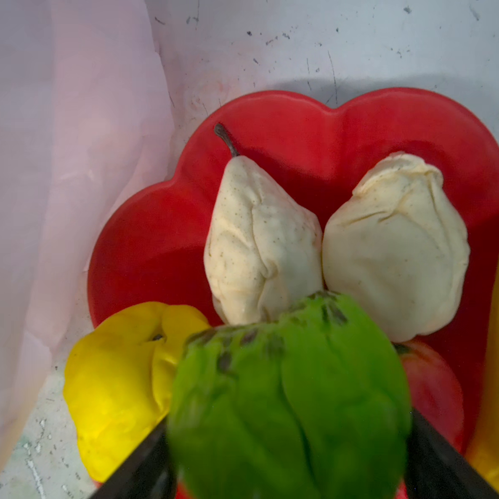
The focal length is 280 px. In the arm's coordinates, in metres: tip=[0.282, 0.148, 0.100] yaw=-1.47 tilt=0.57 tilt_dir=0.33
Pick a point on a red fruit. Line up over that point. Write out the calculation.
Red fruit: pixel (436, 392)
Spot straight below the gripper: (283, 417)
Error right in the picture ≈ 0.061 m
Error up in the picture ≈ 0.000 m
Picture right, in the arm's axes = (cos(yaw), sin(yaw)) = (cos(-1.47), sin(-1.47)) = (0.101, -0.995)
Picture up, in the arm's axes = (-sin(yaw), cos(yaw)) = (0.995, 0.101)
Move = error right * picture right + error up * picture up = 0.061 * (0.101, -0.995) + 0.000 * (0.995, 0.101) = (0.006, -0.061) m
Goal = tip + move = (0.282, 0.148) + (0.006, -0.061) = (0.288, 0.087) m
Distance to move = sqrt(0.006^2 + (-0.061)^2) = 0.061 m
Lined up already (within 0.02 m)? 0.061 >= 0.02, so no
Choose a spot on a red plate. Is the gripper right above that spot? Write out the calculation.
Red plate: pixel (318, 147)
Spot straight below the gripper: (283, 417)
Error right in the picture ≈ 0.011 m
Error up in the picture ≈ 0.111 m
Picture right, in the arm's axes = (cos(yaw), sin(yaw)) = (cos(-1.47), sin(-1.47)) = (0.101, -0.995)
Picture up, in the arm's axes = (-sin(yaw), cos(yaw)) = (0.995, 0.101)
Move = error right * picture right + error up * picture up = 0.011 * (0.101, -0.995) + 0.111 * (0.995, 0.101) = (0.112, 0.000) m
Goal = tip + move = (0.282, 0.148) + (0.112, 0.000) = (0.394, 0.148) m
Distance to move = sqrt(0.112^2 + 0.000^2) = 0.112 m
Lined up (within 0.02 m)? 0.112 >= 0.02, so no
